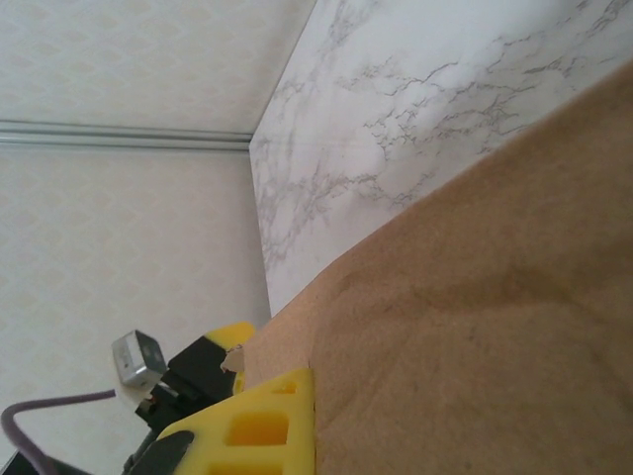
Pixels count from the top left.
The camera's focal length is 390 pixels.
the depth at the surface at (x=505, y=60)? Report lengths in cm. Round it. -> About 22 centimeters.
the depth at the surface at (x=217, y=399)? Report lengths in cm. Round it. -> About 28 centimeters.
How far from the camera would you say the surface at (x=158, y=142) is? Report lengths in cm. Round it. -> About 73 centimeters.
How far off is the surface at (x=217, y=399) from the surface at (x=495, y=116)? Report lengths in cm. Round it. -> About 26 centimeters.
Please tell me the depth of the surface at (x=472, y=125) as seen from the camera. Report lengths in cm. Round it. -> About 25 centimeters.
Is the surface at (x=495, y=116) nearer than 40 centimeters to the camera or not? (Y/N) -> Y.
